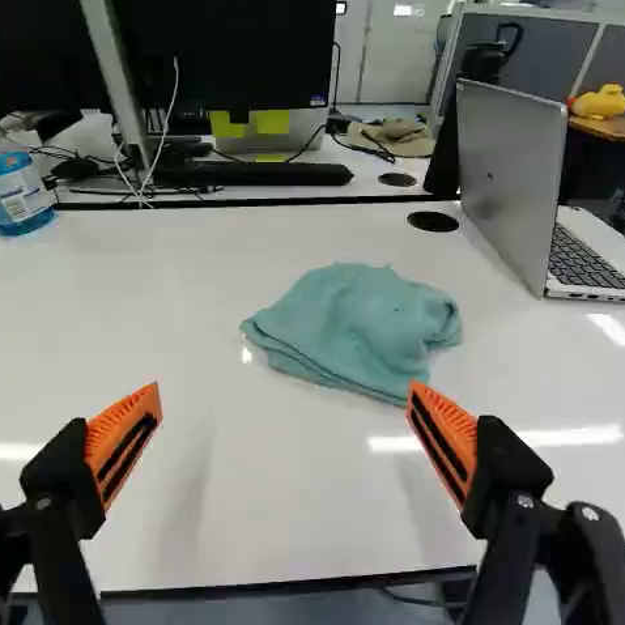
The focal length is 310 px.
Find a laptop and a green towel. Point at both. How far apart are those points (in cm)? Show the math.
Laptop: at (562, 251), depth ≈ 45.1 cm
Green towel: at (353, 327), depth ≈ 30.1 cm
Offset across the image ≈ 36.0 cm
Depth offset = 45.1 - 30.1 = 15.0 cm
Straight-line distance = sqrt(offset across the image^2 + depth offset^2) = sqrt(36.0^2 + 15.0^2) = 39.0 cm
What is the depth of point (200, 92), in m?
0.583
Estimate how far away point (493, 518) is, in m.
0.107
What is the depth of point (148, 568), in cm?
18.3
